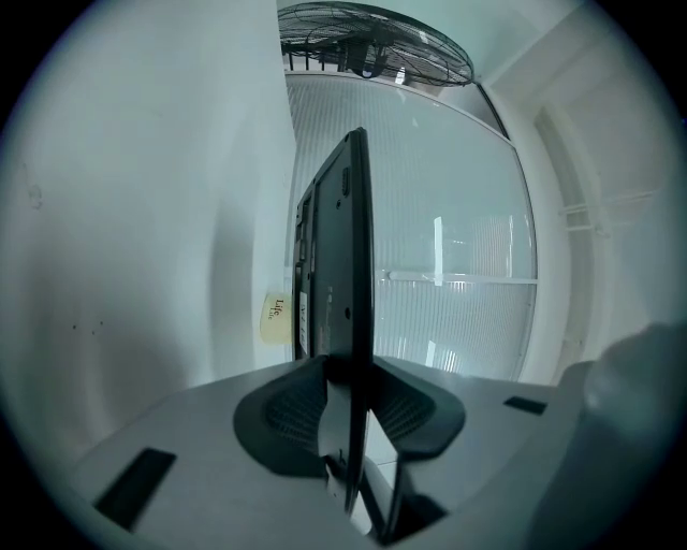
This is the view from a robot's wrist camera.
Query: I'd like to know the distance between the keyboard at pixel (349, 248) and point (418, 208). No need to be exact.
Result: About 63 centimetres.
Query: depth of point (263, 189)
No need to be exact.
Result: About 28 centimetres.
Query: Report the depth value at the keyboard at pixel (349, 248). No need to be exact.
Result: About 9 centimetres.
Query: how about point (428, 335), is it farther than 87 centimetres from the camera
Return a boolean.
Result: False
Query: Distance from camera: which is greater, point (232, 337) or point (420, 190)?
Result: Point (420, 190).
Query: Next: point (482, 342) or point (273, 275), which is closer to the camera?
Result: Point (273, 275).
